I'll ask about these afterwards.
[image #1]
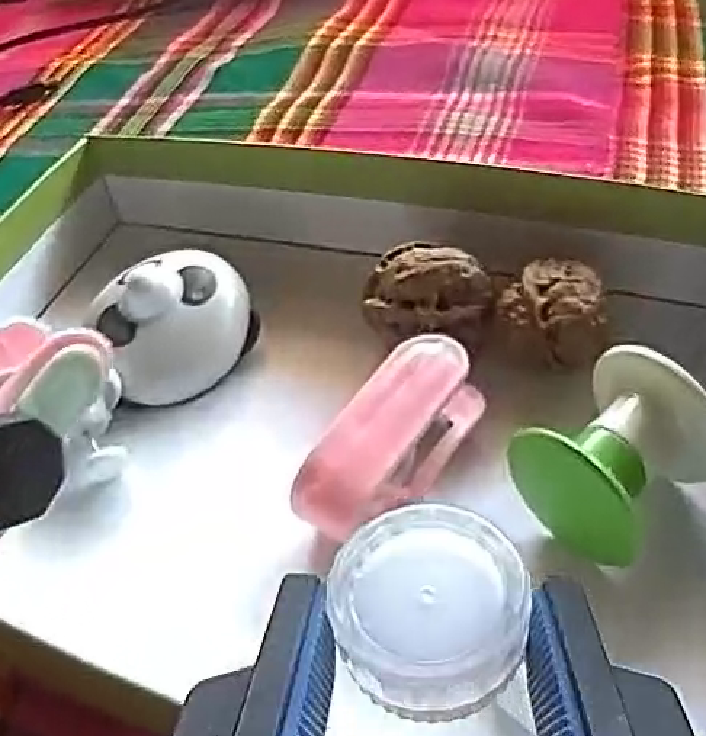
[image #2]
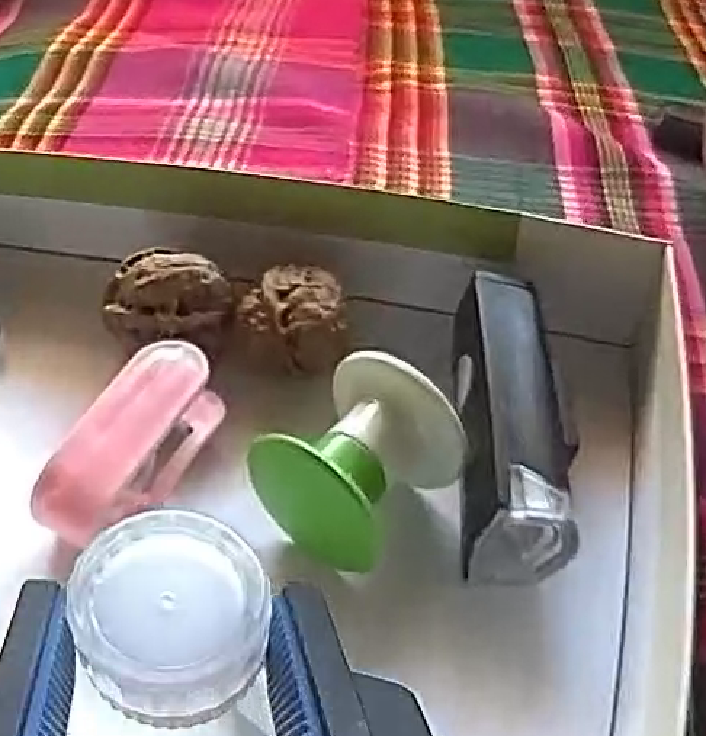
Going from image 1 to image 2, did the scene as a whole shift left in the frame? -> Yes
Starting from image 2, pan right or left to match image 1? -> Left
